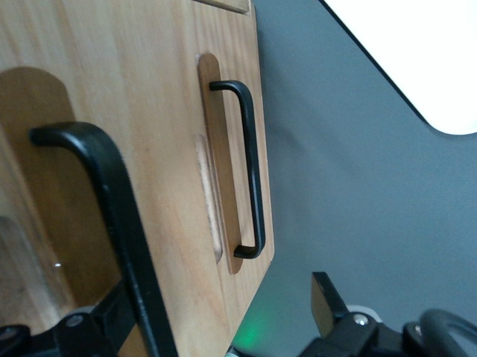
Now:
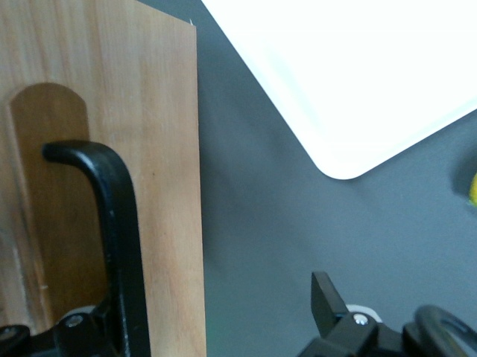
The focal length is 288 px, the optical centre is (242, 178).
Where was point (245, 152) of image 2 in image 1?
[329, 116]
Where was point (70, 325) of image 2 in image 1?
on the gripper
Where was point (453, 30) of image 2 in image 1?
out of view
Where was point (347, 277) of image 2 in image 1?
[457, 240]
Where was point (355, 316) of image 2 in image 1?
on the gripper
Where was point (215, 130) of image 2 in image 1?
[290, 95]
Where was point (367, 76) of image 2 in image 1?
out of view
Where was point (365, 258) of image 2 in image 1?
out of view
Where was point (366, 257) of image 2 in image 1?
out of view
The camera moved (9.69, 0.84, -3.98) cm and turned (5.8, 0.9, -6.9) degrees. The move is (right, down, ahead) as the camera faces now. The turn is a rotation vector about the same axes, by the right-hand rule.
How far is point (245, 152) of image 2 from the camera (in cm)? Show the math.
Match in image 1: (329, 116)
Lens distortion: small
Without the rotation = (329, 116) rotated by (-5.8, -0.9, 6.9) degrees = (328, 156)
Parallax in x = 328 - 245 = 83 px
Pixels from centre = 328 - 242 = 86 px
Depth = (focal length * move right - pixels from centre * move ahead) / parallax = (288 * 9.69 - 86 * (-3.98)) / 83 = (2790.72 - (-342.28)) / 83 = 3133 / 83 = 37.7 cm
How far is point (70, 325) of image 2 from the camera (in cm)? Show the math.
Match in image 1: it moves with the camera, so can't triangulate
Depth ~ 9.4 cm
